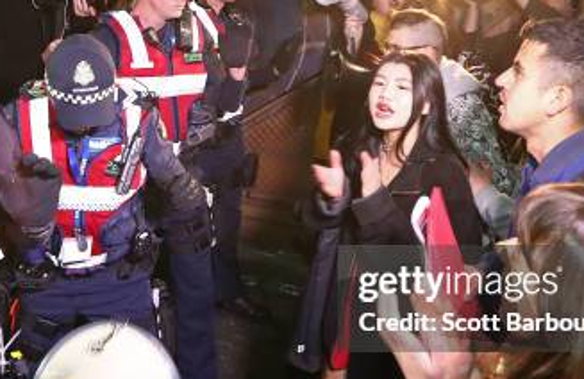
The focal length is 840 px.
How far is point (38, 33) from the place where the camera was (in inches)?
229

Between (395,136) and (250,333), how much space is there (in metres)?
2.56

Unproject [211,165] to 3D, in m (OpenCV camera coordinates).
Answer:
(-0.54, -0.16, 5.62)

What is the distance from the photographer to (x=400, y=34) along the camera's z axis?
4.31 meters

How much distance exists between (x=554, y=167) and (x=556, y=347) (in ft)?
3.73

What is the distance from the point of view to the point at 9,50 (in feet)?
18.9

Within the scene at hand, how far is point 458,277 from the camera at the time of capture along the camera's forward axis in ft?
9.92

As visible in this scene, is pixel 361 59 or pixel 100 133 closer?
pixel 100 133

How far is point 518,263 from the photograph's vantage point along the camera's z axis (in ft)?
7.49

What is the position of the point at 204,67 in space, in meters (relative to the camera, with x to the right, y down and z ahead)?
(-0.55, -0.76, 5.17)

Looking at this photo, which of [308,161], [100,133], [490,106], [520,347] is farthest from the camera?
[308,161]

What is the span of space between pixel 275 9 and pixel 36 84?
449 cm

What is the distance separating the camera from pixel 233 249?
5.88m

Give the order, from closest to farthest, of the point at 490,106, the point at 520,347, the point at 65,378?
the point at 65,378 < the point at 520,347 < the point at 490,106

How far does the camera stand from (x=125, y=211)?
3495mm

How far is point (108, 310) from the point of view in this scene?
3.38 meters

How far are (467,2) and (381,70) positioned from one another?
11.4 ft

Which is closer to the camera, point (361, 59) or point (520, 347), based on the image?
point (520, 347)

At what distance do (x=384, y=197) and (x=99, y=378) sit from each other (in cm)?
181

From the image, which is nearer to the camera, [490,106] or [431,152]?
[431,152]

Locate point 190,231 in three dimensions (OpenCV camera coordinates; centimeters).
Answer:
(-53, 22, 434)

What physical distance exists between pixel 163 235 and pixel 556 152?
2.11 m

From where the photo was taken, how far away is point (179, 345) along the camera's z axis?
14.6 ft
